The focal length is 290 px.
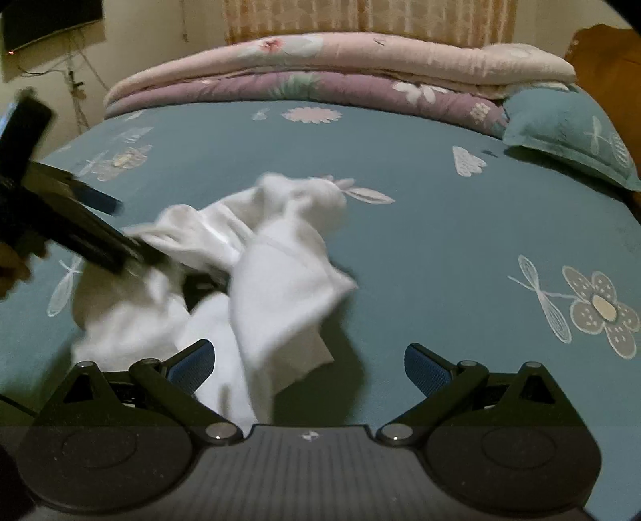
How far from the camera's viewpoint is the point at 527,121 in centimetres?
48.2

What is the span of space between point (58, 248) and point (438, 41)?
2.379 metres

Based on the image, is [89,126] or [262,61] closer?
[262,61]

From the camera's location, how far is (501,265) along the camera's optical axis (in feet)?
0.996

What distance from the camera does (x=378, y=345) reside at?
0.245 meters

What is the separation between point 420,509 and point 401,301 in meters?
0.251

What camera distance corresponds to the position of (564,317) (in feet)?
0.806

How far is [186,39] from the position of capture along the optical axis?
68.04 inches

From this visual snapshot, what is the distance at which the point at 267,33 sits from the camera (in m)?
1.790

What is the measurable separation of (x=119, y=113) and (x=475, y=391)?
4.972ft

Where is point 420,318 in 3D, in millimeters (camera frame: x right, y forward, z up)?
(101, 261, -39)

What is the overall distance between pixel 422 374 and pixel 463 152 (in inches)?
22.30

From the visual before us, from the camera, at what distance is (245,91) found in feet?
2.615

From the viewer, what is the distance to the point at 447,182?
1.411 feet

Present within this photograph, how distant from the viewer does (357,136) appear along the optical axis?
557 mm

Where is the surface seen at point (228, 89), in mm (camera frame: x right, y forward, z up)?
(-268, 806, 611)

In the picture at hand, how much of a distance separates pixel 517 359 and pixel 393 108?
707 millimetres

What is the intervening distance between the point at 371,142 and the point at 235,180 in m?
0.279

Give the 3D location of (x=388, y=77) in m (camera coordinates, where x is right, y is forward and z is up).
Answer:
(0.213, 0.673, 0.553)

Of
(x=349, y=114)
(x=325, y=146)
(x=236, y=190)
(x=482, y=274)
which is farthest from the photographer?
(x=349, y=114)

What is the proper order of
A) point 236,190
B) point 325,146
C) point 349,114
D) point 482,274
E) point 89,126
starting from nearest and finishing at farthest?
point 482,274, point 236,190, point 325,146, point 349,114, point 89,126

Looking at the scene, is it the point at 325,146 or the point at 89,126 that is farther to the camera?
the point at 89,126

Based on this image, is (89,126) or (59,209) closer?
(59,209)
